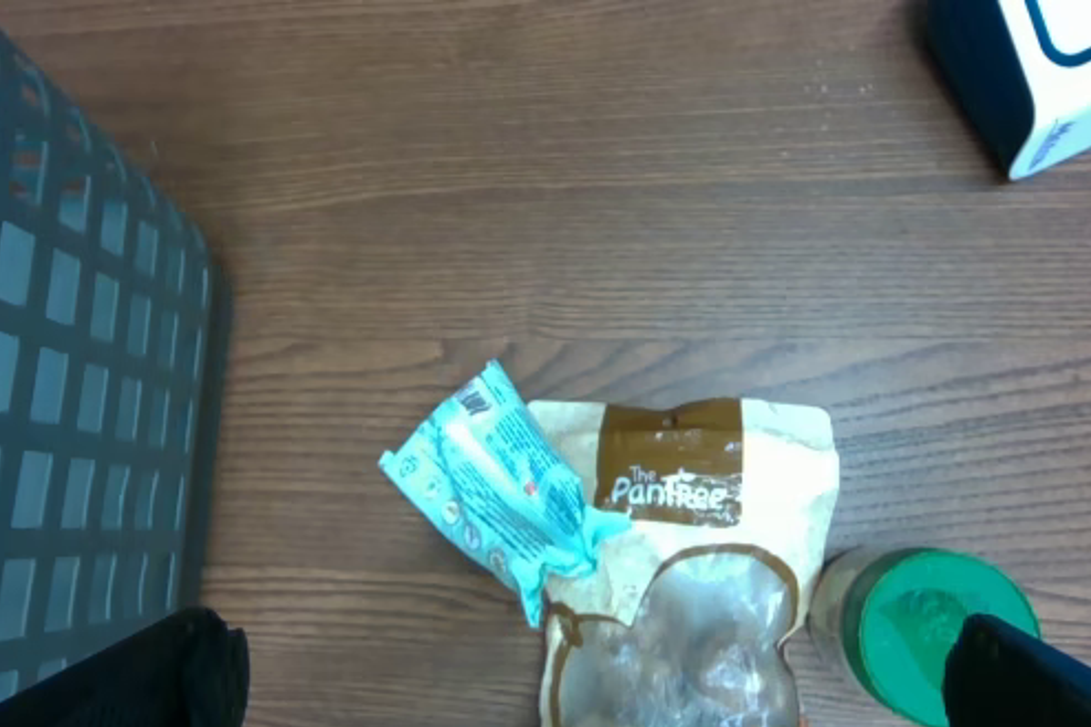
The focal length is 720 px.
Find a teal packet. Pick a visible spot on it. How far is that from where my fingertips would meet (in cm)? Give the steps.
Where the fingertips would meet: at (569, 653), depth ~ 9.5 cm
Teal packet: at (478, 471), depth ~ 33.5 cm
Forward = object depth - fingertip depth = 33.5 - 9.5 = 24.0 cm
Right of the fingertips ~ -4.5 cm
Down from the fingertips ~ 0.0 cm
Straight-line distance = sqrt(forward**2 + right**2 + down**2) = sqrt(24.0**2 + (-4.5)**2 + 0.0**2) = 24.4 cm
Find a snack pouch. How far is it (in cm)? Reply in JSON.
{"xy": [670, 699], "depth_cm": 31.2}
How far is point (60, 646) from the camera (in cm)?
25.4
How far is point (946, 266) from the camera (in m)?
0.372
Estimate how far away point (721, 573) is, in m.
0.331
